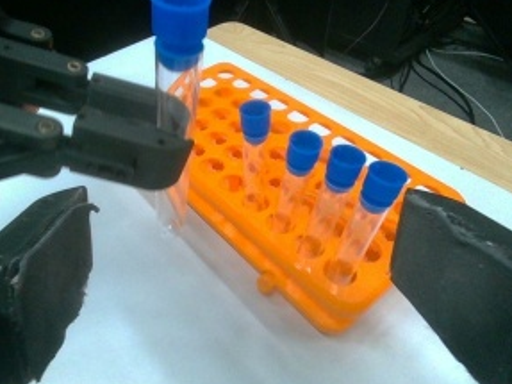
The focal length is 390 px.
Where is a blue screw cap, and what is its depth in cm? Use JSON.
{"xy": [181, 0], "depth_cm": 10.8}
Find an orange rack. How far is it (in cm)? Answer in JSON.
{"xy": [231, 86], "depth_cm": 34.8}
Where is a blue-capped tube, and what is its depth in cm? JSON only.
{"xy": [386, 179], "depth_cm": 16.1}
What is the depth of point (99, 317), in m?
0.254
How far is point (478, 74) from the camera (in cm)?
156.8
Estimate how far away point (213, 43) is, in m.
0.510
